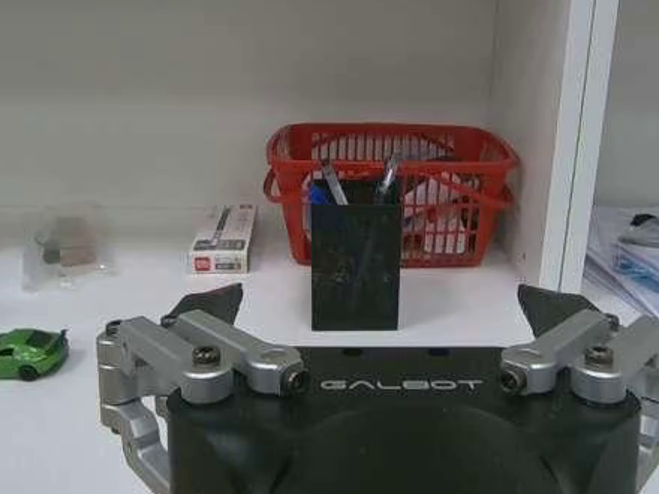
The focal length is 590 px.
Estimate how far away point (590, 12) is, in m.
0.457
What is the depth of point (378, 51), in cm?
70.1
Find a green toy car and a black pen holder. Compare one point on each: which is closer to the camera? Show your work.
Green toy car: pixel (24, 355), depth ≈ 40.8 cm
Black pen holder: pixel (357, 235), depth ≈ 46.1 cm
Depths: 40.8 < 46.1
Answer: green toy car
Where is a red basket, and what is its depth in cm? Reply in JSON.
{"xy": [454, 168], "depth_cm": 55.1}
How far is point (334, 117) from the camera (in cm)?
72.2
